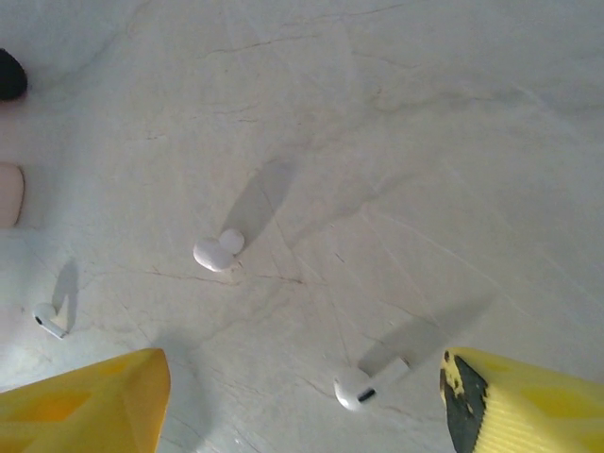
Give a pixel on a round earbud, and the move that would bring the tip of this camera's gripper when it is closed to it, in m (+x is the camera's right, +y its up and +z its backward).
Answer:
[217, 251], offset (-0.041, 0.023, -0.088)

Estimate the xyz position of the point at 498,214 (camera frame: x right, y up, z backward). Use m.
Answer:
(0.071, 0.005, -0.130)

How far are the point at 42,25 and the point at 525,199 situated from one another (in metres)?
0.340

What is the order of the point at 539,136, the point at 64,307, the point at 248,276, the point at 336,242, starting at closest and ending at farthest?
the point at 539,136 → the point at 336,242 → the point at 248,276 → the point at 64,307

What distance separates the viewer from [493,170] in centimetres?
13.0

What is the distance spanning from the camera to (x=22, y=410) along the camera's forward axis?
0.065 metres

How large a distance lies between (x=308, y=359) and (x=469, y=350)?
0.320ft

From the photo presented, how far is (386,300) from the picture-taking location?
15.1cm

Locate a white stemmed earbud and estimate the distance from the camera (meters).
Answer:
[361,385], 0.157 meters

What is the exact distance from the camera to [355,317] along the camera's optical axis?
0.518 ft

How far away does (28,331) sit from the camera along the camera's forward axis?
30.0 centimetres

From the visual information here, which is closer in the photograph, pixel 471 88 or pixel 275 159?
pixel 471 88

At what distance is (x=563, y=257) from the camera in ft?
0.396

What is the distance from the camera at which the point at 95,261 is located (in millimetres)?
251

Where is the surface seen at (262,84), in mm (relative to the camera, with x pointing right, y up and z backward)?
(-17, 69, -178)

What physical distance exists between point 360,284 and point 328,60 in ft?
0.320

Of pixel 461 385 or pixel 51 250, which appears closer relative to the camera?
pixel 461 385

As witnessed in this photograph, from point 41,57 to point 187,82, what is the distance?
16.1cm

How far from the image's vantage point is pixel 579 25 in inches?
4.60
